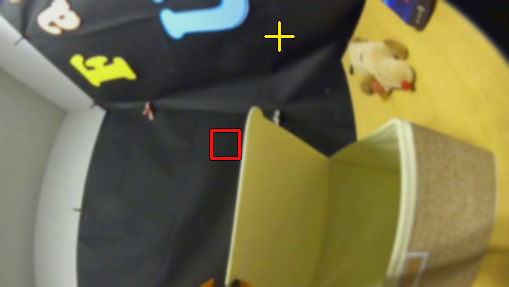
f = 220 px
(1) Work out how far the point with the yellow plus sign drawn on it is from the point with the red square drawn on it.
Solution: Around 666 mm, point to point.
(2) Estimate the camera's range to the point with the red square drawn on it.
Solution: Estimated at 1138 mm.
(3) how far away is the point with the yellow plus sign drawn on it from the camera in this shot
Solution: It's roughly 737 mm from the lens.
